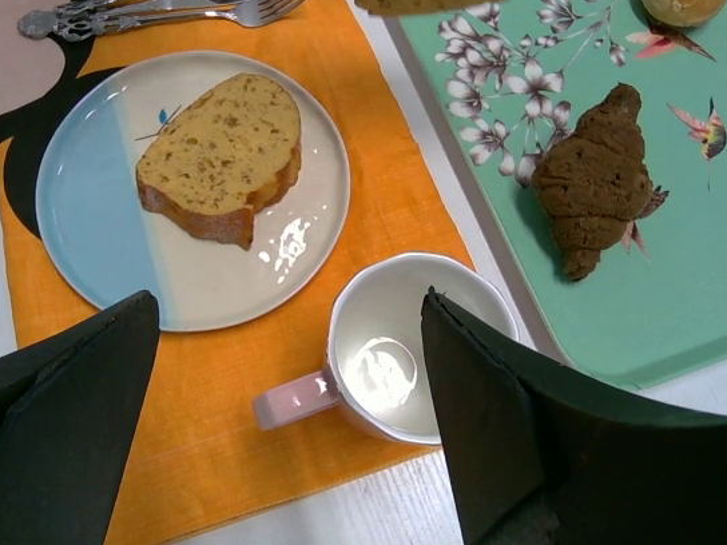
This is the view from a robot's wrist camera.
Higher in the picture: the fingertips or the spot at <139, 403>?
The fingertips

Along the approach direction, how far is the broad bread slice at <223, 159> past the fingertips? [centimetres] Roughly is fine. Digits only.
17

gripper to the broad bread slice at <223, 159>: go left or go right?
left

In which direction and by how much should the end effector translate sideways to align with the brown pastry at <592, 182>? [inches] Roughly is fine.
right by 7

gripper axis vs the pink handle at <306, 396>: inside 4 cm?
No

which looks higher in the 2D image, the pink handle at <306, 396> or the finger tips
The finger tips

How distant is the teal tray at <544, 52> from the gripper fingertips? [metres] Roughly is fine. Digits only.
0.37

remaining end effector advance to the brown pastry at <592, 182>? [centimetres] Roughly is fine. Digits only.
16

